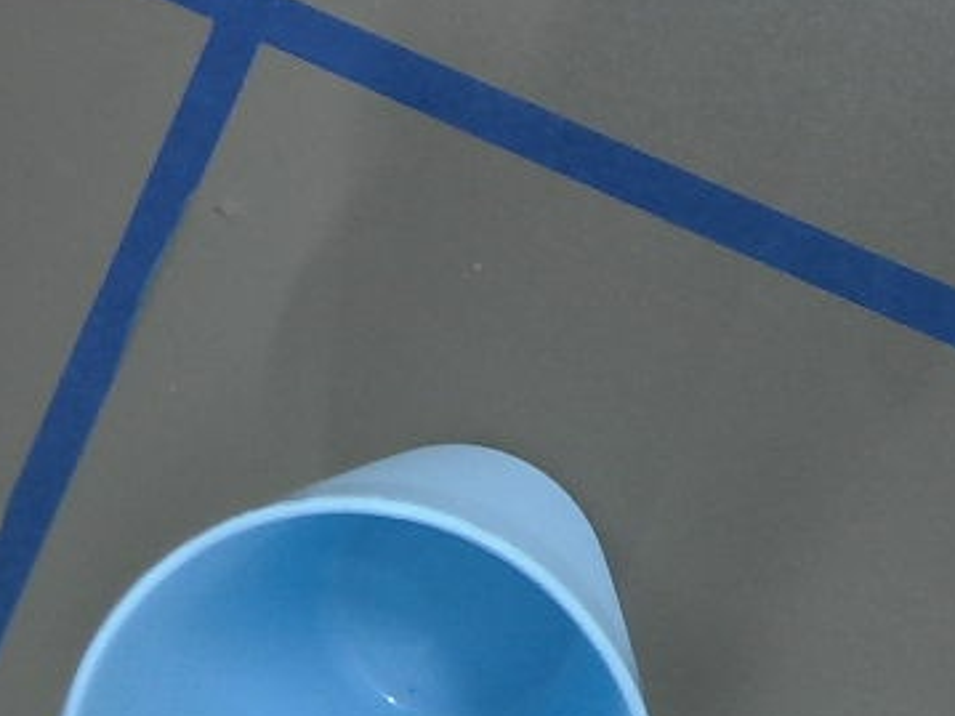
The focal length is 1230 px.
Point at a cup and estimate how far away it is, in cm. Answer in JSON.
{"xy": [389, 653], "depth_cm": 23.1}
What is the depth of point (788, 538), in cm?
22.7
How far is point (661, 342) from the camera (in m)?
0.228
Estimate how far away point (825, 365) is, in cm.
22.6
